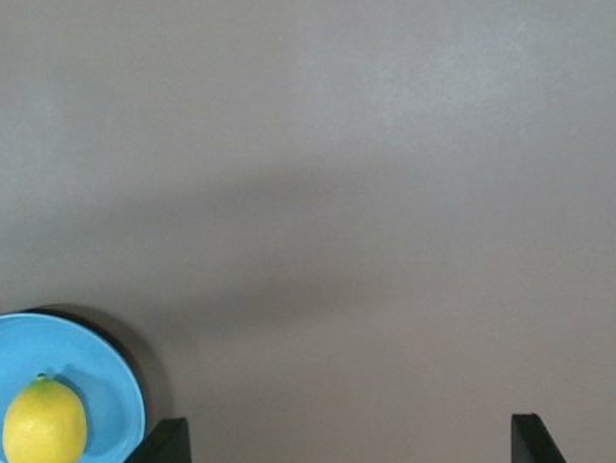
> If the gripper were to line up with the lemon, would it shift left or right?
left
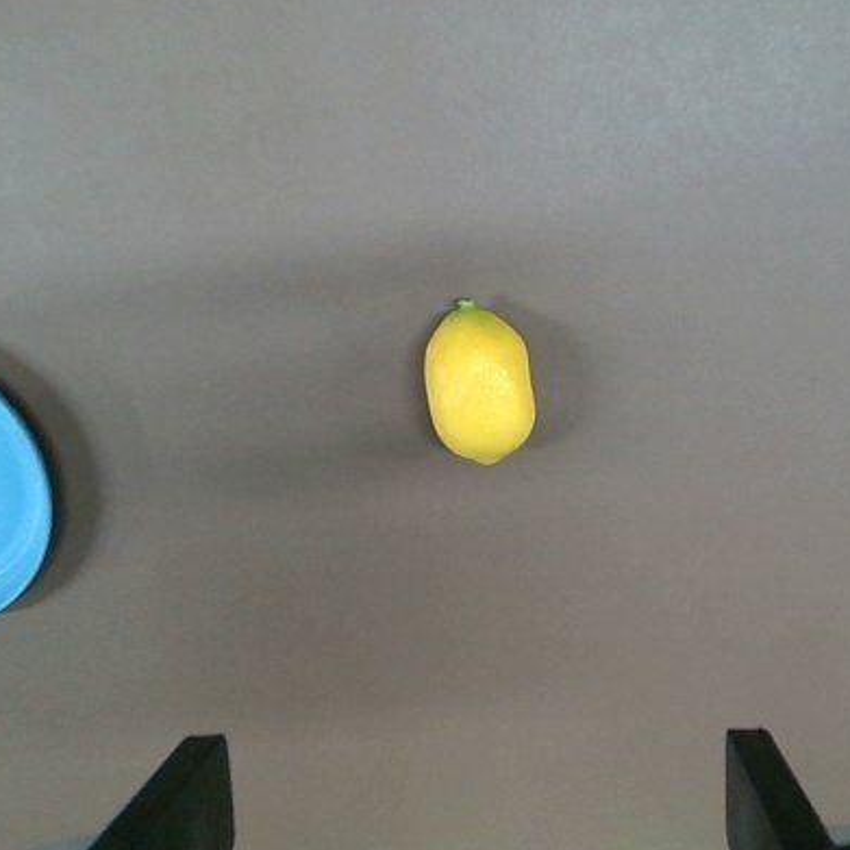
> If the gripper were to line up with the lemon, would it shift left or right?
left
